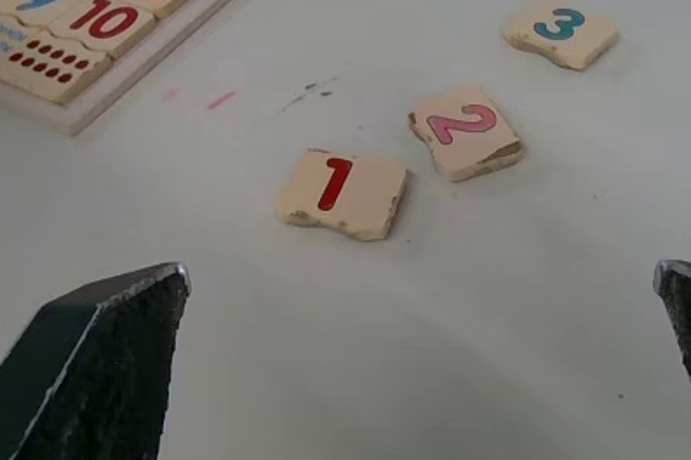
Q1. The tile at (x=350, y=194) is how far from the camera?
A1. The tile at (x=350, y=194) sits about 20.7cm away.

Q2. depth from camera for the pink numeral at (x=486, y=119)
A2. Approximately 22.5cm.

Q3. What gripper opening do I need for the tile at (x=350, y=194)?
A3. 3.4cm

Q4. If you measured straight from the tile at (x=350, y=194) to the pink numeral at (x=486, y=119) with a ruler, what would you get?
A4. Straight line: 5.4cm.

